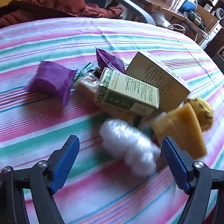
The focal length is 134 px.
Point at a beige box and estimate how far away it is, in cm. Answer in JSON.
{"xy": [158, 76], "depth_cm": 18.5}
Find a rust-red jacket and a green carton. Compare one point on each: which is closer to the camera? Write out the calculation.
Rust-red jacket: pixel (34, 7), depth ≈ 27.0 cm
Green carton: pixel (128, 91), depth ≈ 14.8 cm
Comparison: 14.8 < 27.0
Closer: green carton
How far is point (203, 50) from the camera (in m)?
0.559
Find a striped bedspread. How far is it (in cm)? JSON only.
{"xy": [12, 114], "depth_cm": 12.7}
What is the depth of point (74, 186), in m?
0.114
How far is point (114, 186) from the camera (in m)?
0.128
